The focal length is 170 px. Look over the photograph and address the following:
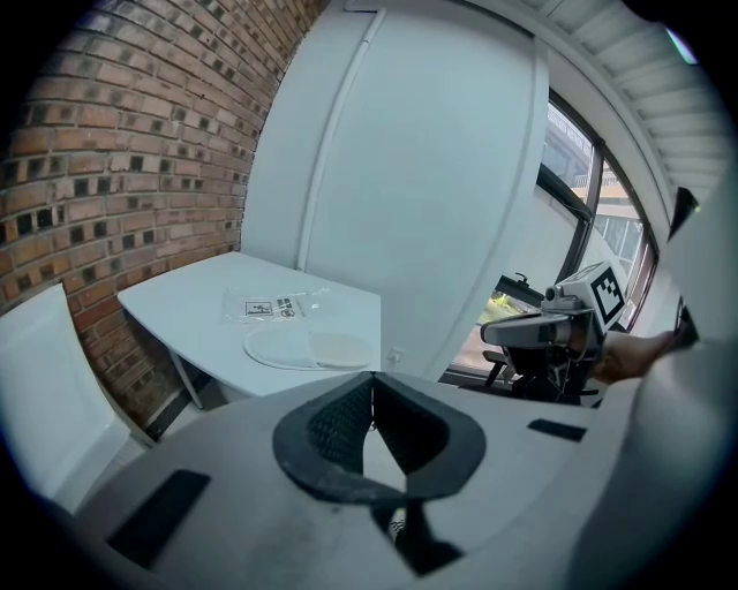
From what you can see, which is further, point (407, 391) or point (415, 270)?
point (415, 270)

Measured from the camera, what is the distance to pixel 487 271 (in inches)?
30.23

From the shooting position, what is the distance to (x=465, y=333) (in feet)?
2.90

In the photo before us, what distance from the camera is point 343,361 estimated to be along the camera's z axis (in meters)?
0.40

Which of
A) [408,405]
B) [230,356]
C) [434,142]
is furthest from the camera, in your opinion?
[434,142]

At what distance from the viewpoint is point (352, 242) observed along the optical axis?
2.682 feet

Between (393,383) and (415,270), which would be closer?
(393,383)

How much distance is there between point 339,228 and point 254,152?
2.124 ft

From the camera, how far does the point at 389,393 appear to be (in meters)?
0.08

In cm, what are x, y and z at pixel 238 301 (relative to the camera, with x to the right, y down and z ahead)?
(-40.2, 2.9, 45.5)

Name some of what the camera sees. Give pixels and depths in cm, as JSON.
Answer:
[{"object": "bag", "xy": [277, 308], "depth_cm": 49.8}]

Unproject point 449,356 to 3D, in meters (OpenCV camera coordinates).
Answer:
(0.471, 0.388, 0.952)

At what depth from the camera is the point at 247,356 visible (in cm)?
31.1

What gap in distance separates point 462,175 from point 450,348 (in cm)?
90.8

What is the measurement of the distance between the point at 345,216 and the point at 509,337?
0.79 m

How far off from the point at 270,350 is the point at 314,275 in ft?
1.95

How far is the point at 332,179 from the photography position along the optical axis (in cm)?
71.9

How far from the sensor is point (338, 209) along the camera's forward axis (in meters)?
0.77
